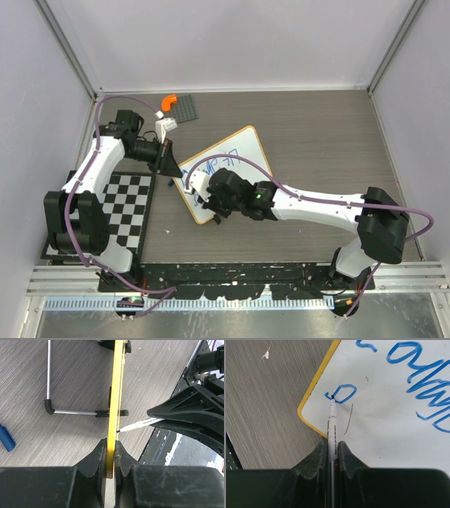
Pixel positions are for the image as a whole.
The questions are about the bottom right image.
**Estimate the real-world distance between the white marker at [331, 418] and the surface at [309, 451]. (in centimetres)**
It comes to 12.0 centimetres.

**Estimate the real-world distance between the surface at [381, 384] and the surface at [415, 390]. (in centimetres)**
It comes to 3.1 centimetres.

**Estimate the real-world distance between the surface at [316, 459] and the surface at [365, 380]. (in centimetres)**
It comes to 9.1 centimetres.

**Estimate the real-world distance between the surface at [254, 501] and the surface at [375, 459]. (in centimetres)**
It comes to 21.0 centimetres.

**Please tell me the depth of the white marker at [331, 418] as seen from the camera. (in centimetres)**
Maybe 14.9 centimetres.

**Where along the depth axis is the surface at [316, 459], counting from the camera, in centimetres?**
Close to 9.5 centimetres.

